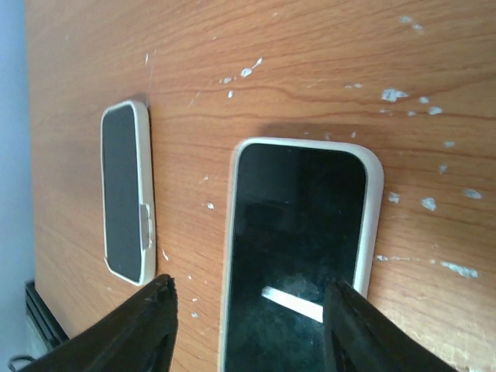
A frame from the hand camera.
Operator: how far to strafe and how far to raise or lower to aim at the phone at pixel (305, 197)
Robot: right: 23 mm; up: 6 mm
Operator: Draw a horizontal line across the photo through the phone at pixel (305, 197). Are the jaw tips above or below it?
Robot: below
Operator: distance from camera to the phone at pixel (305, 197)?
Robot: roughly 133 mm
